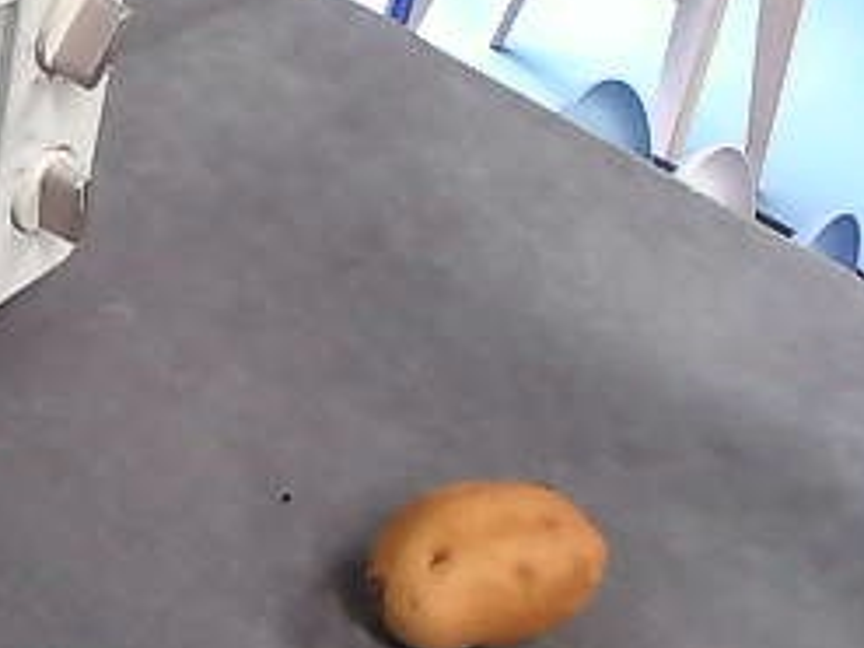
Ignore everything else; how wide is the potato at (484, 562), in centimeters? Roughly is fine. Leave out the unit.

6

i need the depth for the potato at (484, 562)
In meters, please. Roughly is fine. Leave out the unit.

0.58

